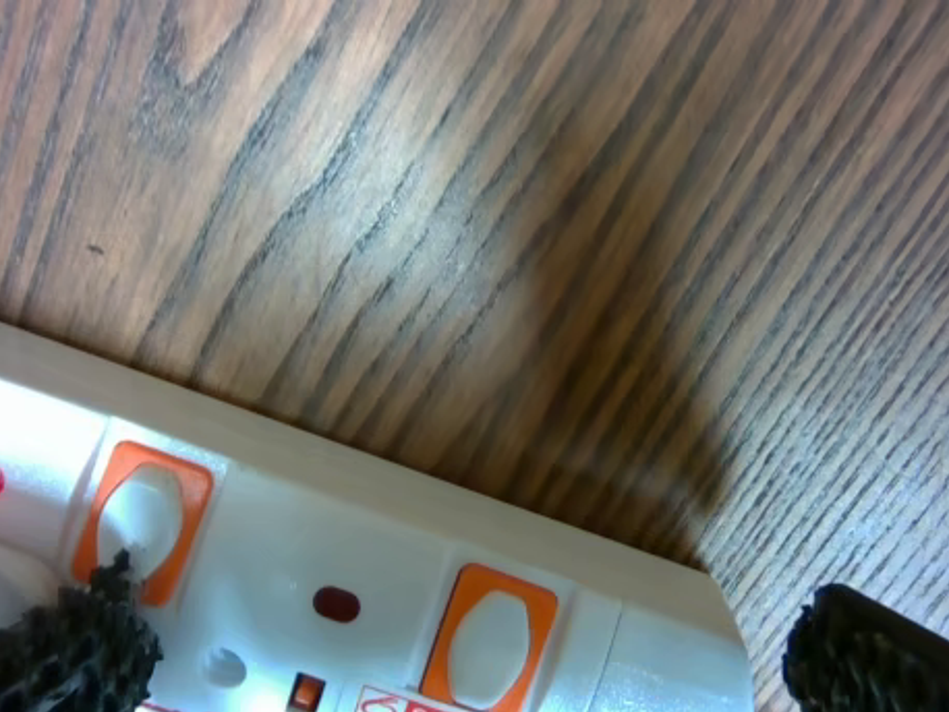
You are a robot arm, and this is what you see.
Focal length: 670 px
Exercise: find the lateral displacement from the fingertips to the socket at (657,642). 0.026 metres right.
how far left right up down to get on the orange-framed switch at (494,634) 0.002 metres right, 0.005 metres down.
